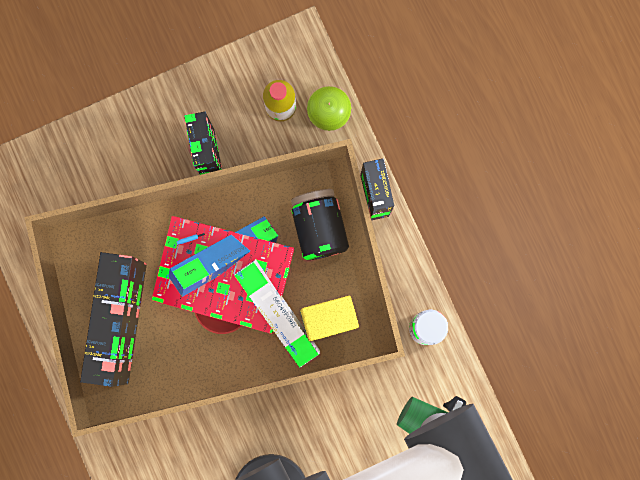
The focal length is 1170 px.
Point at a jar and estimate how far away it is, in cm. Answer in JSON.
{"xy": [428, 327], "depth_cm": 206.8}
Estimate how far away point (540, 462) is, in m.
3.035
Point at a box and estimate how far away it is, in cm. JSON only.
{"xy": [377, 189], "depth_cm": 204.3}
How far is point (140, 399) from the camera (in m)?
2.172
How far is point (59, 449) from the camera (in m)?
3.040
